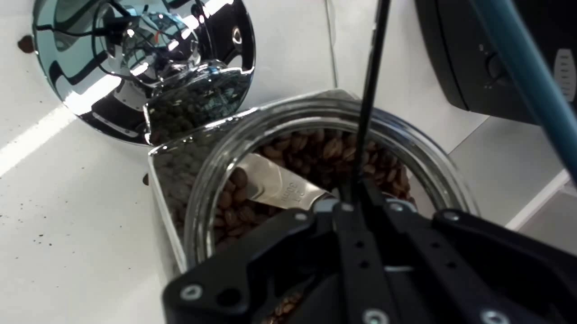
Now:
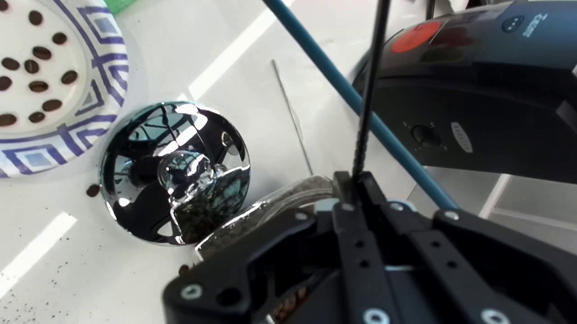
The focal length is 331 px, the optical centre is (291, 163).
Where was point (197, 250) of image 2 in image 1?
[155, 153]
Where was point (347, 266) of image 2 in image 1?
on the gripper
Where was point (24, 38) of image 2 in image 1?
out of view
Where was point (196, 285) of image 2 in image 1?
on the gripper
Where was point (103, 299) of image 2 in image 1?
[39, 191]
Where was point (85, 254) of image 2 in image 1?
[16, 130]
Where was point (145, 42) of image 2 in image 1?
out of view
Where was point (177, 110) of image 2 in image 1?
out of view
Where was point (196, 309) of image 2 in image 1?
on the gripper
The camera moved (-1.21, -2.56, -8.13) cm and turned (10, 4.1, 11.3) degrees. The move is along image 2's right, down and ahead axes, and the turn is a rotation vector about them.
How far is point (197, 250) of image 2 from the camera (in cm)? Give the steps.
In image 1: (155, 153)
Lens distortion: small
With the camera's turn undone = (155, 153) rotated by (-10, -4.1, -11.3) degrees = (130, 242)
Disparity in x = 130 − 197 = -67 px
Pixels from centre = 130 − 291 = -161 px
Depth = (focal length × move right − pixels from centre × move ahead) / disparity = (331 × (-1.21) − (-161) × (-8.13)) / (-67) = (-400.51 − 1308.93) / (-67) = -1709.44 / (-67) = 25.5 cm
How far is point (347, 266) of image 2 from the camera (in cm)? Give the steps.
In image 1: it moves with the camera, so can't triangulate
Depth by eye ≈ 8.8 cm
